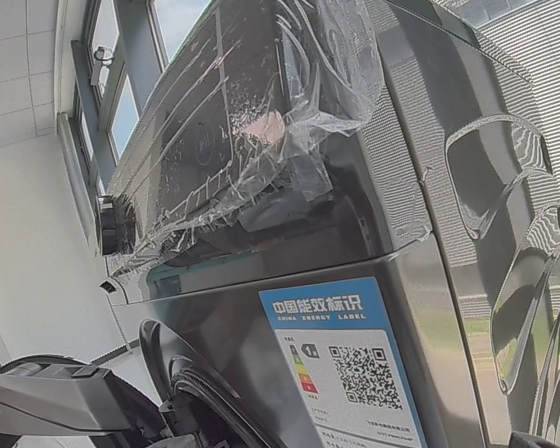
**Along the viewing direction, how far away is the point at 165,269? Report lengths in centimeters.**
The point at 165,269 sits about 24.6cm away.

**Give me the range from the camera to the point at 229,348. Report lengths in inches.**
It's 8.2in away.

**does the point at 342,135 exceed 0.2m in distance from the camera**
Nope

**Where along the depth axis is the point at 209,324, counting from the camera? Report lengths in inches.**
Maybe 8.5in.

